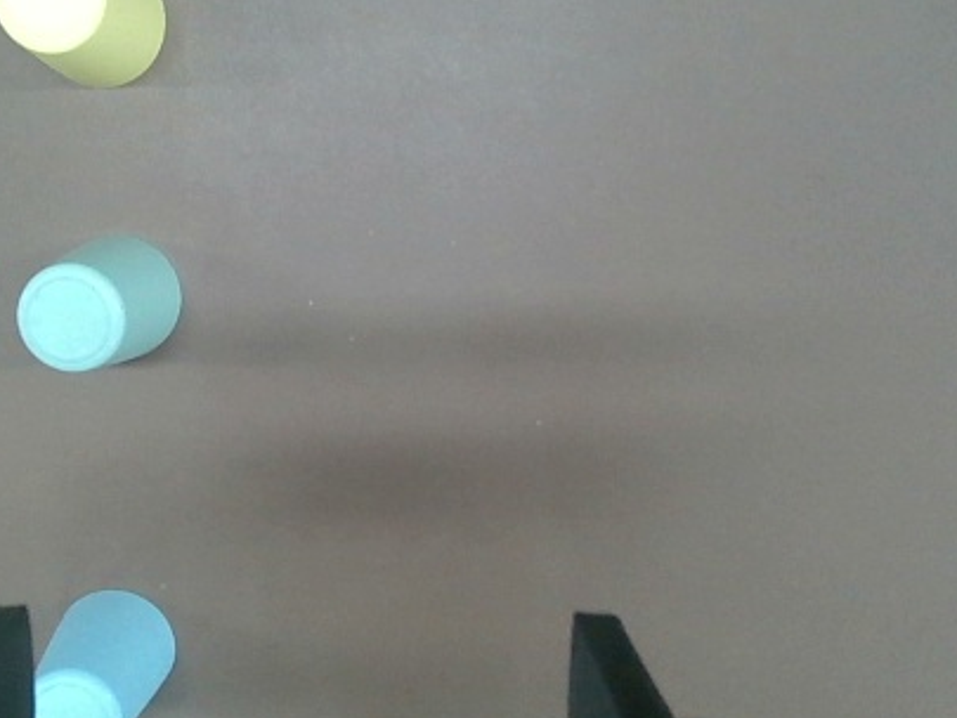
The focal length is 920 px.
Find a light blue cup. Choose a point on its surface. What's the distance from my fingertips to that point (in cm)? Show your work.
Where the fingertips would meet: at (312, 634), depth ≈ 16.4 cm
Light blue cup: at (95, 671), depth ≈ 49.7 cm
Forward = object depth − fingertip depth = 49.7 − 16.4 = 33.3 cm
Right of the fingertips ≈ -14.0 cm
Down from the fingertips ≈ 14.3 cm
Straight-line distance = √(forward² + right² + down²) = √(33.3² + (-14.0)² + 14.3²) = 38.9 cm
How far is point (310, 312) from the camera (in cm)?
54.8
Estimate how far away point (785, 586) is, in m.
0.564
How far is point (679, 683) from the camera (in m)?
0.574
